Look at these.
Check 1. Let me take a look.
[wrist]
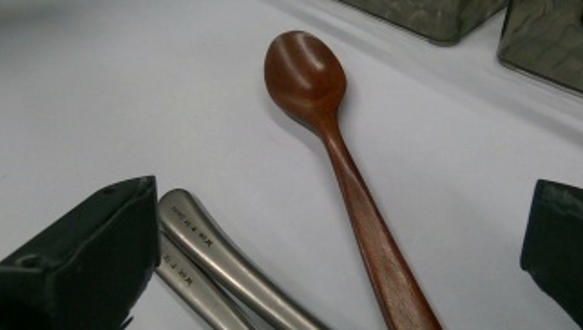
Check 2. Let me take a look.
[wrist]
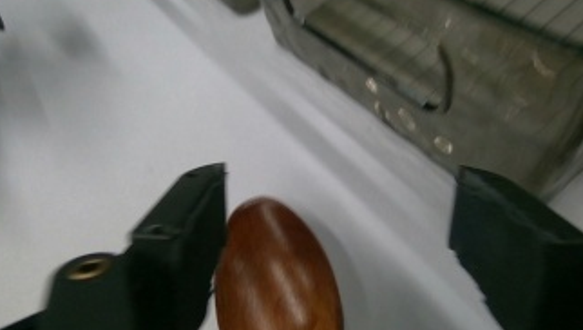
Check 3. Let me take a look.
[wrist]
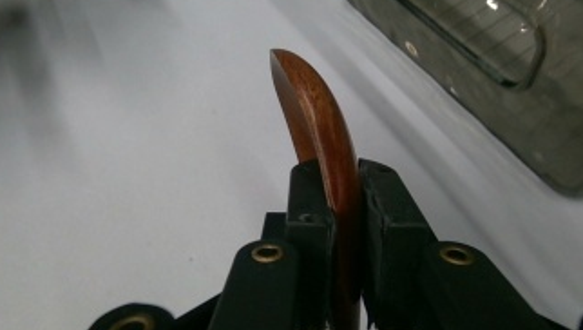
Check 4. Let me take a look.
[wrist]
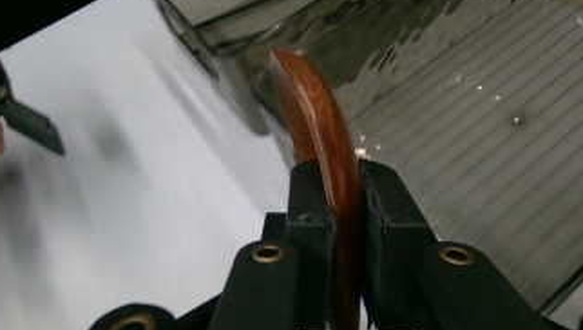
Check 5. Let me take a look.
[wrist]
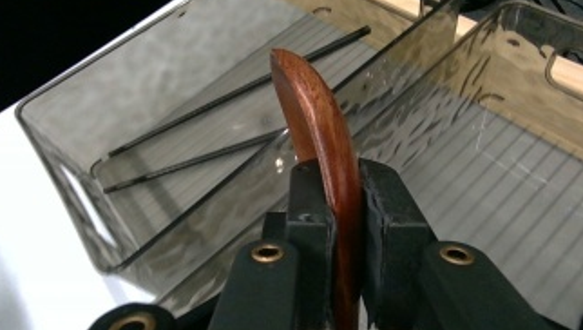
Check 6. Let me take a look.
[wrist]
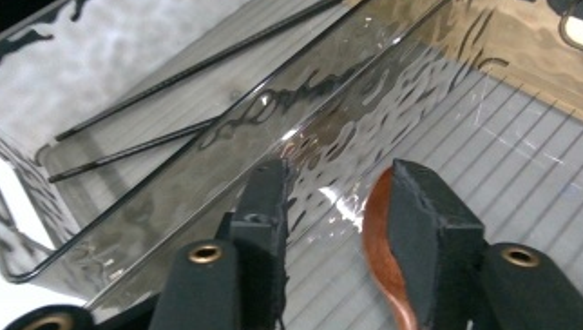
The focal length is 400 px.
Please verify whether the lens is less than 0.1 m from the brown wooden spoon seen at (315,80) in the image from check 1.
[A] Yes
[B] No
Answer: [B]
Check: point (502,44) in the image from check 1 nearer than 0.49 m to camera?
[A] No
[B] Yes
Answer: [B]
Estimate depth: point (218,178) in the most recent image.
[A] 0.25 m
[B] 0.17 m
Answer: [B]
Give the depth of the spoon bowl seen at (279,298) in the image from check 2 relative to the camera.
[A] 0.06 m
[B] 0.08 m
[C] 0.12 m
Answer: [C]
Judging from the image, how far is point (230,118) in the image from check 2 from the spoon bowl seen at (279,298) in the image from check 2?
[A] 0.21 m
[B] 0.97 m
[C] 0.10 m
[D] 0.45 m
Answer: [C]
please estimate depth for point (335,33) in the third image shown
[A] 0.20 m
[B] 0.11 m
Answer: [A]
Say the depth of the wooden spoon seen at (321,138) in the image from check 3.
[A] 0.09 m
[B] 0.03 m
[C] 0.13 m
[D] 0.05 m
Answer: [A]
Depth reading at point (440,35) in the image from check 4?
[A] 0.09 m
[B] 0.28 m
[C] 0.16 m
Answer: [B]
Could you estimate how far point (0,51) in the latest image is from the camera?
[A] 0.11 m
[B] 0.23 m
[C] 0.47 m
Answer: [B]
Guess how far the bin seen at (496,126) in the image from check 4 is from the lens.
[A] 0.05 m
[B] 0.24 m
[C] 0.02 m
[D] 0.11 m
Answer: [B]
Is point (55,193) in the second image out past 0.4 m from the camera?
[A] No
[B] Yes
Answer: [A]
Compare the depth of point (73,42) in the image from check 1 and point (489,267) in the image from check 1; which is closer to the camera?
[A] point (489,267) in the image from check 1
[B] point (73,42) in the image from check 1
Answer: [A]
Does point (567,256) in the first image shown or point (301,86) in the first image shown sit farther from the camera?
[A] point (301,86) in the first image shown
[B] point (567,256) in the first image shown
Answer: [A]
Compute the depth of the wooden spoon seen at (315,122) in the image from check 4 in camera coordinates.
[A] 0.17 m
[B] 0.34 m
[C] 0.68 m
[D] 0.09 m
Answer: [D]
